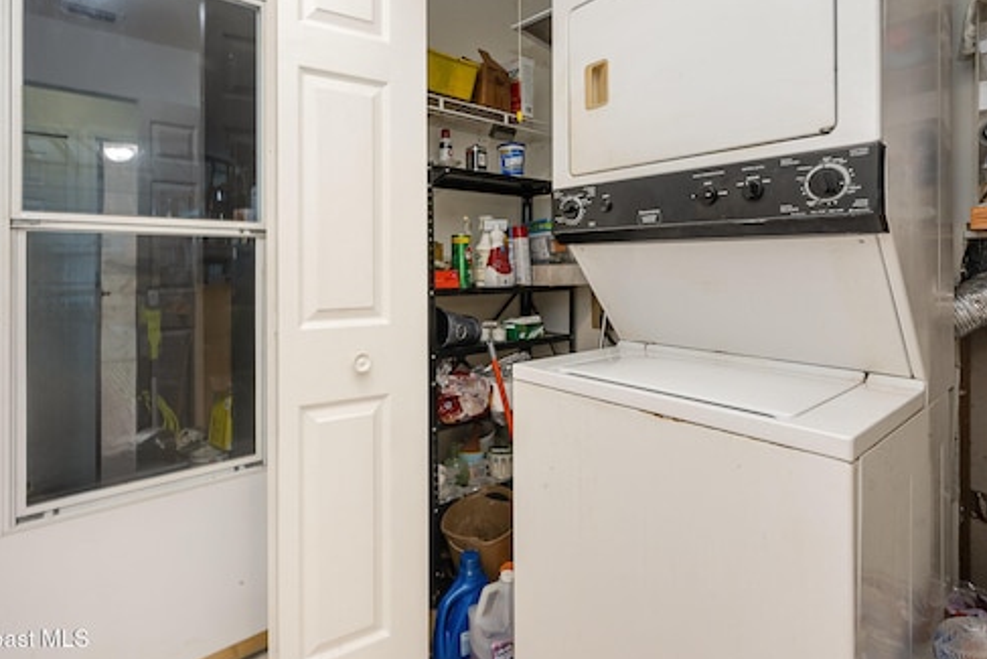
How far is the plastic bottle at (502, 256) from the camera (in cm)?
214.5
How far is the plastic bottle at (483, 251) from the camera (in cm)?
216.0
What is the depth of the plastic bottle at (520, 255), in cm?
221.7
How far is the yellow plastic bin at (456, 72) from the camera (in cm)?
214.8
